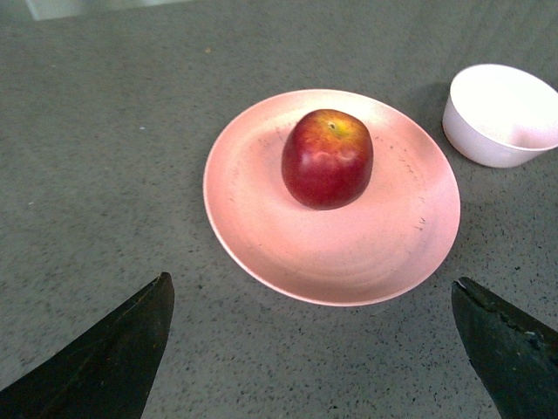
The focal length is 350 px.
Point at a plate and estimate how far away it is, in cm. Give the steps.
Position in the image: (262, 236)
Endpoints: (204, 197), (459, 197)
Size in the image = 459 - 204 = 255 px
True size ≈ 22.0 cm
Depth = focal length · true size / size in the image = 350 · 22.0 / 255 = 30.2 cm
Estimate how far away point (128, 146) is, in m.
0.355
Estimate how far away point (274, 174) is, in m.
0.340
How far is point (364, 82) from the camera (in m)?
0.422
